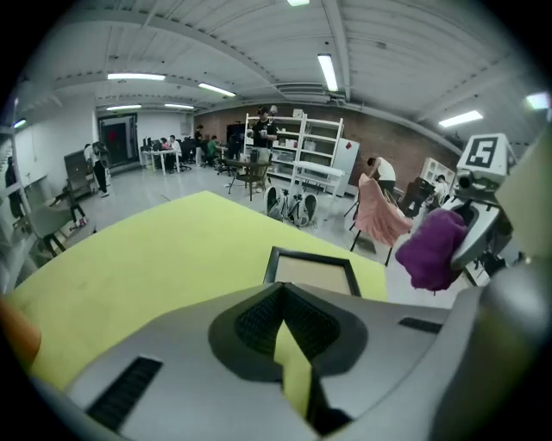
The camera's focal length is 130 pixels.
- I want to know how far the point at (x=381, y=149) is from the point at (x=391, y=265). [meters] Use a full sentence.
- Between the point at (x=381, y=149) and the point at (x=391, y=265), the distance is 3.40 m.
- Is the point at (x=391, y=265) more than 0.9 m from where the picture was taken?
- yes
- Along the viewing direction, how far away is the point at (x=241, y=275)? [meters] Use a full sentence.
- From the viewpoint of this photo, the point at (x=241, y=275) is 0.19 m away.
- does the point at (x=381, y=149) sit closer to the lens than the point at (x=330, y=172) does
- no
